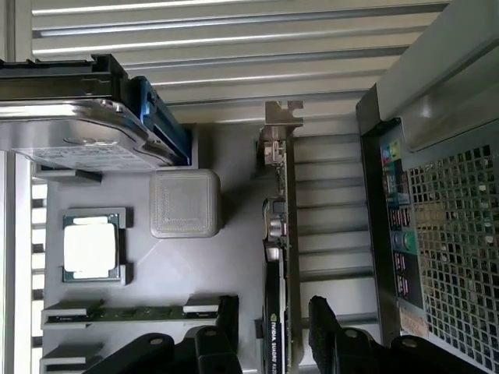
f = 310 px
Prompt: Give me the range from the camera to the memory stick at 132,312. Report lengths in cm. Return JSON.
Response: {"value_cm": 24.3}

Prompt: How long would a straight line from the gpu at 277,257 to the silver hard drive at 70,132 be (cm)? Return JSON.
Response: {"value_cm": 13.2}

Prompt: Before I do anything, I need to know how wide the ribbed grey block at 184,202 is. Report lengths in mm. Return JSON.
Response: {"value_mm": 30}

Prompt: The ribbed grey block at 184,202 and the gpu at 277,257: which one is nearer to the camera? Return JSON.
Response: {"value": "ribbed grey block"}

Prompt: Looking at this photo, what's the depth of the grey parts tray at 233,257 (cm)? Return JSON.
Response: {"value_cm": 26.3}

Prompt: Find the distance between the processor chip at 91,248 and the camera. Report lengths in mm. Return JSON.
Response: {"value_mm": 246}

